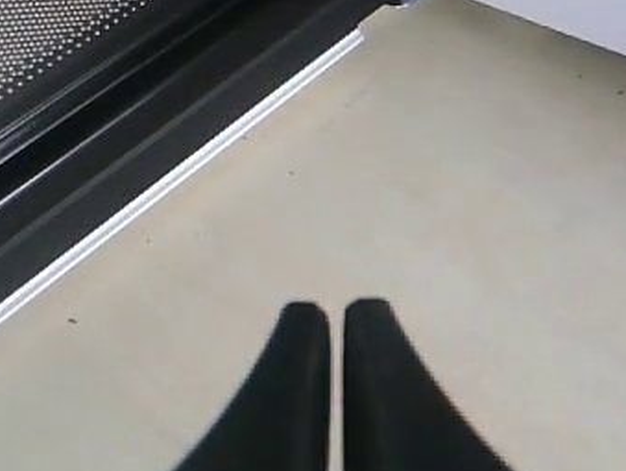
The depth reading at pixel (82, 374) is 34 cm.
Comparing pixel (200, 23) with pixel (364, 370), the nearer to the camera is pixel (364, 370).
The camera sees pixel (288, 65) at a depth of 38 cm.
